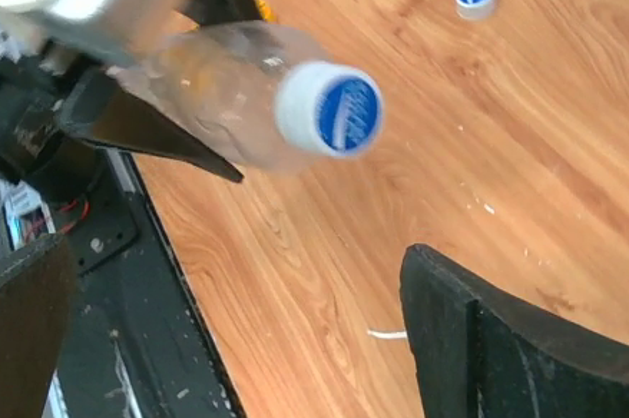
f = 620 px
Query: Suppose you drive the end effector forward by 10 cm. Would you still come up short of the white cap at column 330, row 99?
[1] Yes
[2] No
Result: 2
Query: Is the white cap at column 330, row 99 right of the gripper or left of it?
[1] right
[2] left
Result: 1
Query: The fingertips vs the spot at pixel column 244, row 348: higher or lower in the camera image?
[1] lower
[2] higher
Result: 2
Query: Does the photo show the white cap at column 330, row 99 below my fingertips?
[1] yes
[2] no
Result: 2
